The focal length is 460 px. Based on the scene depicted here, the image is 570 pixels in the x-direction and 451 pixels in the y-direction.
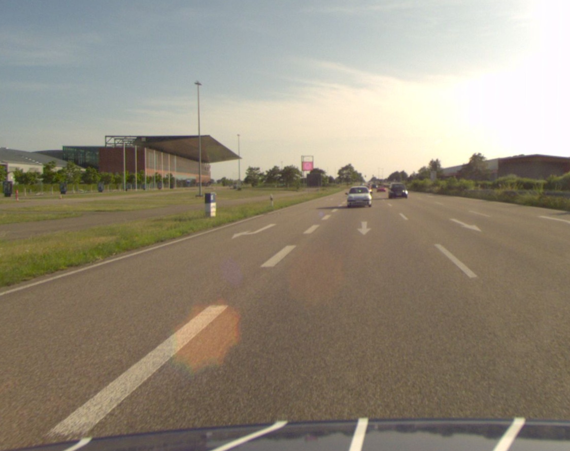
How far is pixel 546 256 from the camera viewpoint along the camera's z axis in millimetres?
8987

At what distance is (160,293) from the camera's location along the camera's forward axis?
8.09 metres

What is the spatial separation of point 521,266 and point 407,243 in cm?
420

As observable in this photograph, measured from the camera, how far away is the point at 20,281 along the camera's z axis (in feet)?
31.2

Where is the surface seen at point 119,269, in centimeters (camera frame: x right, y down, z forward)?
(-336, 90, 1063)

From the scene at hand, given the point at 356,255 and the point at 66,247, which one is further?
the point at 66,247

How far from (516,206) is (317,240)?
15821mm

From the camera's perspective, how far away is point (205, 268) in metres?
10.1

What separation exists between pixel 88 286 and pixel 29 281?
1298 mm

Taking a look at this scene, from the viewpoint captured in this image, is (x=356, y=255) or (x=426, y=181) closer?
(x=356, y=255)

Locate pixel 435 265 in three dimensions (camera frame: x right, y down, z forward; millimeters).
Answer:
(3042, 793, 8916)

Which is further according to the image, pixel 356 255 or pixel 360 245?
pixel 360 245

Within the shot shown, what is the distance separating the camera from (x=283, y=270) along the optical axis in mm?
9374

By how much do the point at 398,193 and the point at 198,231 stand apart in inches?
1294

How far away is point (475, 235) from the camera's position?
13086mm

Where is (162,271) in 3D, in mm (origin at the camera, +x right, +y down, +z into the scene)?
(-2394, 904, 10186)

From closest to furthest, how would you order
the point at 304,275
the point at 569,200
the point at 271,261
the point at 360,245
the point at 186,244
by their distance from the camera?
the point at 304,275 < the point at 271,261 < the point at 360,245 < the point at 186,244 < the point at 569,200

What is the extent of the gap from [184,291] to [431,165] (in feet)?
221

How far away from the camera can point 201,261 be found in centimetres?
1120

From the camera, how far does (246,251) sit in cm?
1243

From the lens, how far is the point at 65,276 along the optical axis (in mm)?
10204

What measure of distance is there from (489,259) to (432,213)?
13.6m

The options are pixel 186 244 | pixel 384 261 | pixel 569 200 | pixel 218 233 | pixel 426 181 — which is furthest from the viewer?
pixel 426 181
